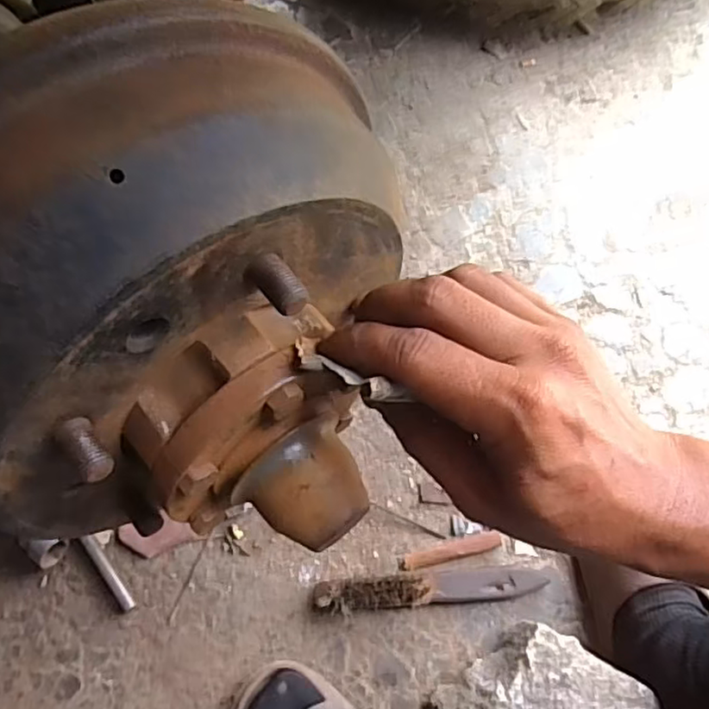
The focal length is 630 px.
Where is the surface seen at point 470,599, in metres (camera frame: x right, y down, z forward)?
(0.118, 0.249, 0.637)

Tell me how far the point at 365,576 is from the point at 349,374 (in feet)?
1.43

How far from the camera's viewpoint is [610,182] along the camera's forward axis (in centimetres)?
80.9

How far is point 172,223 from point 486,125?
737 mm

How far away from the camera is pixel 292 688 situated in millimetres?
577

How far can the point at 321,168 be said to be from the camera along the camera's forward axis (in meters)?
0.24

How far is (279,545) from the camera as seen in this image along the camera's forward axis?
66.9 centimetres

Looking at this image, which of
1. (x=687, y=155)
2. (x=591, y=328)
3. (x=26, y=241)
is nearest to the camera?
(x=26, y=241)

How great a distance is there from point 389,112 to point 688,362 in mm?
500

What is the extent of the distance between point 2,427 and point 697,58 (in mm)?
987

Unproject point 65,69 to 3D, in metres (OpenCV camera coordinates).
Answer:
(-0.091, -0.089, 0.197)

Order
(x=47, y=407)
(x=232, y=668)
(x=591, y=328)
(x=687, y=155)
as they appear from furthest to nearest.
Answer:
(x=687, y=155) → (x=591, y=328) → (x=232, y=668) → (x=47, y=407)

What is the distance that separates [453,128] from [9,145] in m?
0.74

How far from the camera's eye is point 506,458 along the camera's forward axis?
22.5 cm

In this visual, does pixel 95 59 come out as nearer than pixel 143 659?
Yes

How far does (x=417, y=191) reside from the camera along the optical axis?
0.82 metres

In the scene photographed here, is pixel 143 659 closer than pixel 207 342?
No

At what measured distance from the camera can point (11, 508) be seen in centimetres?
25.5

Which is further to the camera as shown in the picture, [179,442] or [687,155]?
[687,155]

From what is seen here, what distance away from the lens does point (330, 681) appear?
61.9 cm

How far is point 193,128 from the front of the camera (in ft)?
0.67

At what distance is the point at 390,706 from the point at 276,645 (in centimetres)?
12.6

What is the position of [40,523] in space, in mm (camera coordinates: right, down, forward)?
(-140, 76, 281)
